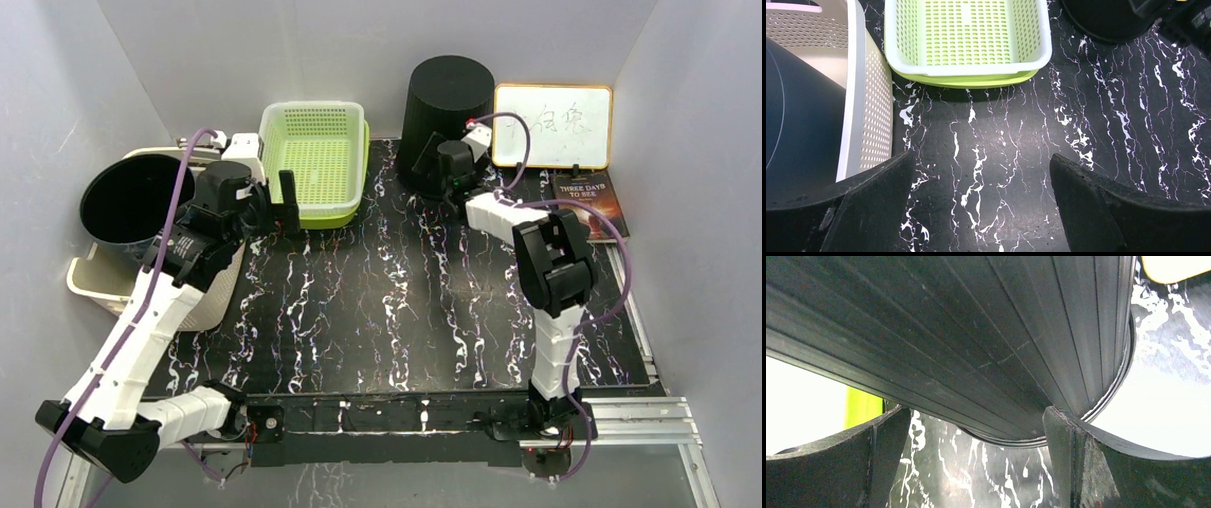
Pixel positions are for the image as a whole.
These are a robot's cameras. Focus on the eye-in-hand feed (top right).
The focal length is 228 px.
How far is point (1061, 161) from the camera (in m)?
0.125
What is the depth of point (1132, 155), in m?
0.465
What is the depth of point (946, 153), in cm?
43.2
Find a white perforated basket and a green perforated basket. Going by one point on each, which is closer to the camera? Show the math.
White perforated basket: at (870, 121), depth ~ 31.0 cm
Green perforated basket: at (968, 37), depth ~ 46.7 cm
Compare the depths: 31.0 < 46.7
Closer: white perforated basket
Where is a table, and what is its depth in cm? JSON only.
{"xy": [981, 157], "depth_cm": 43.7}
